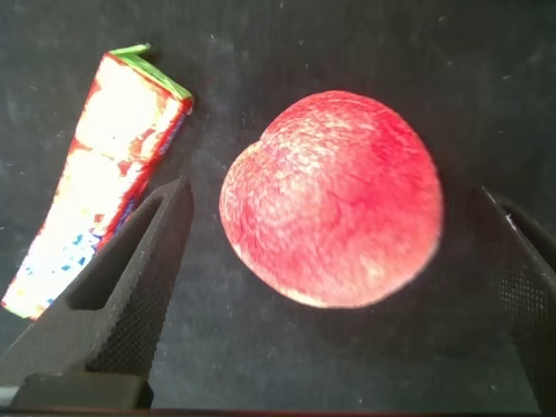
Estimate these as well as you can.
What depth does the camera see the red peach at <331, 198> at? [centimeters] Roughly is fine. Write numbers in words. Nine centimetres
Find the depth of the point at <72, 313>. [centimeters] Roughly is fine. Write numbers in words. Eight centimetres
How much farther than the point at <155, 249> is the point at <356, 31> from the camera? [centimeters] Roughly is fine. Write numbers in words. Four centimetres
